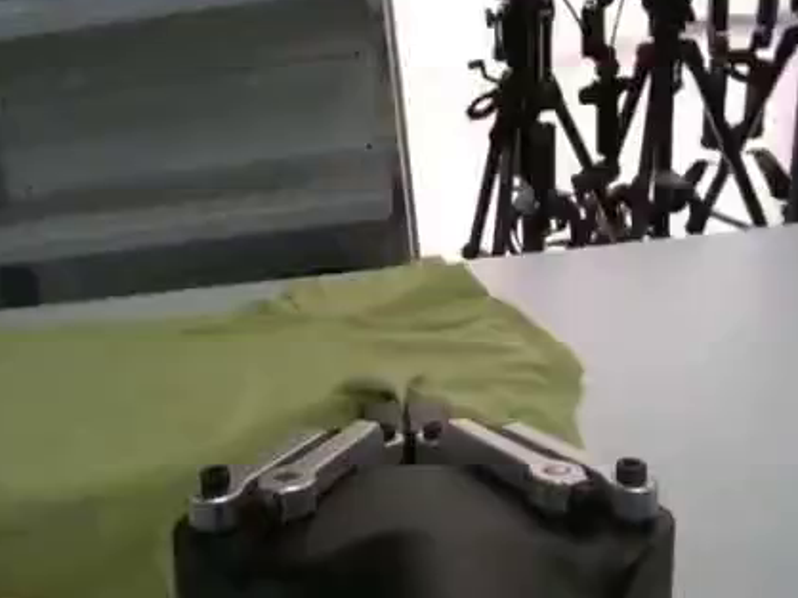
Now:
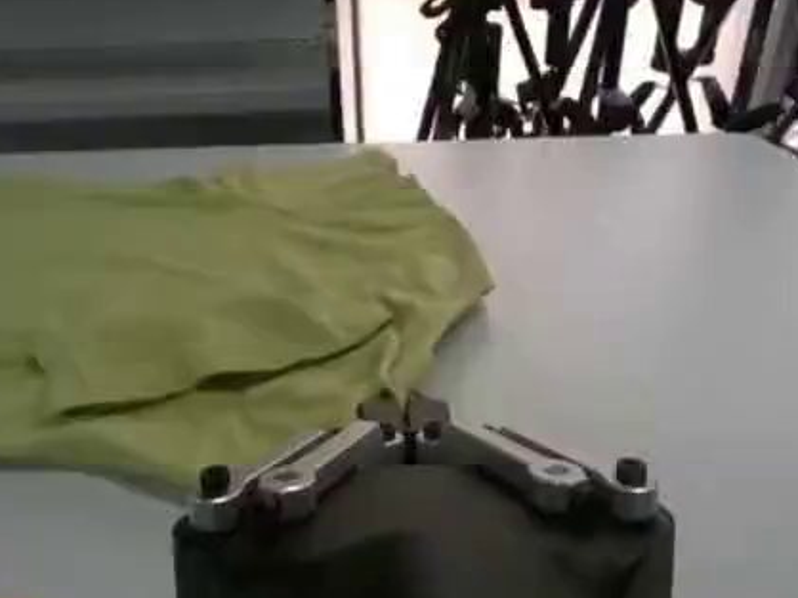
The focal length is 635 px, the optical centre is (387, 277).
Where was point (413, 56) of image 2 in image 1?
[461, 156]
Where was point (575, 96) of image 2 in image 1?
[630, 182]
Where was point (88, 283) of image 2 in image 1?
[214, 440]
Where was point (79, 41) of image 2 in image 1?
[142, 170]
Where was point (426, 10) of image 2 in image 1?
[472, 112]
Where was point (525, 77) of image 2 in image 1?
[579, 168]
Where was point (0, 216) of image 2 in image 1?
[110, 368]
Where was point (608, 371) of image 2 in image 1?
out of view
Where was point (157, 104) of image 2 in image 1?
[224, 226]
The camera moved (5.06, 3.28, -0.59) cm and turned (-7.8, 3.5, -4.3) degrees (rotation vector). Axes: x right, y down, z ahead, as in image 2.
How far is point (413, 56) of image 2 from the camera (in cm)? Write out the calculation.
Same point in image 1: (461, 156)
Lens distortion: small
With the camera's turn undone = (461, 156) rotated by (7.8, -3.5, 4.3) degrees = (436, 69)
Shift in x = 436 - 413 = 23 px
Pixels from centre = 436 - 387 = 49 px
Depth = (focal length * move right - pixels from centre * move ahead) / shift = (635 * 5.06 - 49 * (-0.59)) / 23 = (3213.1 - (-28.91)) / 23 = 3242.01 / 23 = 141.0 cm
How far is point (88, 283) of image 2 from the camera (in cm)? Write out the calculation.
Same point in image 1: (214, 440)
Lens distortion: small
With the camera's turn undone = (214, 440) rotated by (7.8, -3.5, 4.3) degrees = (168, 338)
Shift in x = 168 - 88 = 80 px
Pixels from centre = 168 - 387 = -219 px
Depth = (focal length * move right - pixels from centre * move ahead) / shift = (635 * 5.06 - (-219) * (-0.59)) / 80 = (3213.1 - 129.21) / 80 = 3083.89 / 80 = 38.5 cm
